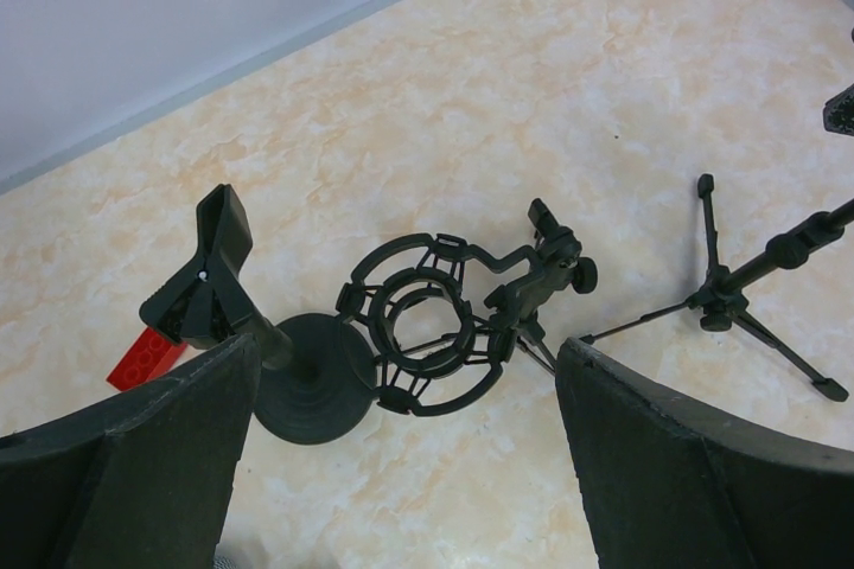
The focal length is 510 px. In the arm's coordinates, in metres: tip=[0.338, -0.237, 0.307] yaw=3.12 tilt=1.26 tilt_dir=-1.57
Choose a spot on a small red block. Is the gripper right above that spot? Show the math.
Small red block: pixel (151, 356)
Spot straight below the gripper: (416, 413)
Error right in the image ≈ -0.229 m
Error up in the image ≈ 0.069 m
Image right, in the arm's axes = (cos(yaw), sin(yaw)) = (cos(3.12), sin(3.12)) = (-1.000, 0.022)
Image up, in the arm's axes = (-sin(yaw), cos(yaw)) = (-0.022, -1.000)
Move = error right × image right + error up × image up = -0.229 × (-1.000, 0.022) + 0.069 × (-0.022, -1.000) = (0.227, -0.074) m
Target = tip + move = (0.338, -0.237) + (0.227, -0.074) = (0.565, -0.311) m
Length of the move = √(0.227² + (-0.074)²) = 0.239 m
Lined up (within 0.02 m)? 0.239 ≥ 0.02, so no
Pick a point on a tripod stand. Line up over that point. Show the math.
Tripod stand: pixel (720, 299)
Spot straight below the gripper: (416, 413)
Error right in the image ≈ 0.234 m
Error up in the image ≈ 0.103 m
Image right, in the arm's axes = (cos(yaw), sin(yaw)) = (cos(3.12), sin(3.12)) = (-1.000, 0.022)
Image up, in the arm's axes = (-sin(yaw), cos(yaw)) = (-0.022, -1.000)
Move = error right × image right + error up × image up = 0.234 × (-1.000, 0.022) + 0.103 × (-0.022, -1.000) = (-0.236, -0.098) m
Target = tip + move = (0.338, -0.237) + (-0.236, -0.098) = (0.102, -0.335) m
Length of the move = √((-0.236)² + (-0.098)²) = 0.256 m
Lined up before moving (within 0.02 m)? 0.256 ≥ 0.02, so no
